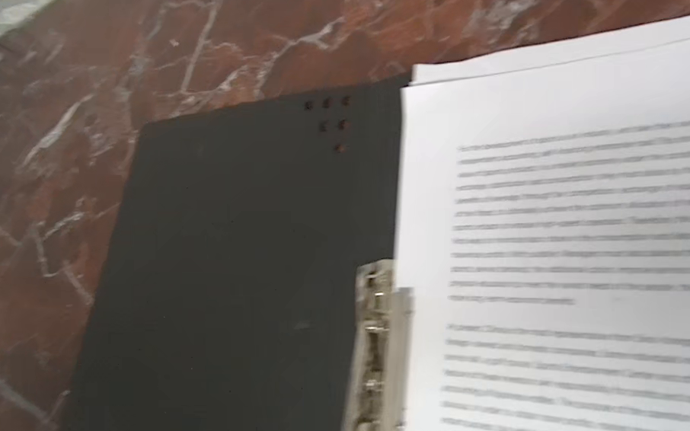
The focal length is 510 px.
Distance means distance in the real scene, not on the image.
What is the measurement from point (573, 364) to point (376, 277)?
0.108 meters

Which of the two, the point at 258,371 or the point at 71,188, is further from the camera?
the point at 71,188

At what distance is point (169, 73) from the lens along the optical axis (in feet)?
1.523

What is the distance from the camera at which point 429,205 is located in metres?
0.263

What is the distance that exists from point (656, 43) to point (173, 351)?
328 millimetres

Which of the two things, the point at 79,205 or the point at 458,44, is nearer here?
the point at 458,44

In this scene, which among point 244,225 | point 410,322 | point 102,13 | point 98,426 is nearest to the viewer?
point 410,322

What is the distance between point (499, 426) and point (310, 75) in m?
0.240

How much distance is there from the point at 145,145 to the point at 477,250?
31.5 centimetres

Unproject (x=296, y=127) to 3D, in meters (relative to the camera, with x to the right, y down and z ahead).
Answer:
(-0.029, -0.054, 0.347)

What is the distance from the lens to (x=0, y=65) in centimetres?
70.7

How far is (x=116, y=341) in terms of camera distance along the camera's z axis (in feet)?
1.312

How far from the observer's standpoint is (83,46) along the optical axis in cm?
58.2

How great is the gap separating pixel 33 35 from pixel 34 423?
0.438 m

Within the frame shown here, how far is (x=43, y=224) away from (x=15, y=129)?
16.2 cm

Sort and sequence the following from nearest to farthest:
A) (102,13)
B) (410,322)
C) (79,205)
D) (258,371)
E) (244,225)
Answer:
(410,322), (258,371), (244,225), (79,205), (102,13)

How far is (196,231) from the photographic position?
37.9 cm

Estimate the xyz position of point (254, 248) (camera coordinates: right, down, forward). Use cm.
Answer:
(-5.3, 2.0, 33.9)

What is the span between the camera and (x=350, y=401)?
0.856 feet

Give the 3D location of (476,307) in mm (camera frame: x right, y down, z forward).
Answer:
(62, 40, 233)

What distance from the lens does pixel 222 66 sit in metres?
0.420

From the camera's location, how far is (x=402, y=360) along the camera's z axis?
25.0 cm

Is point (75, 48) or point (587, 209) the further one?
point (75, 48)
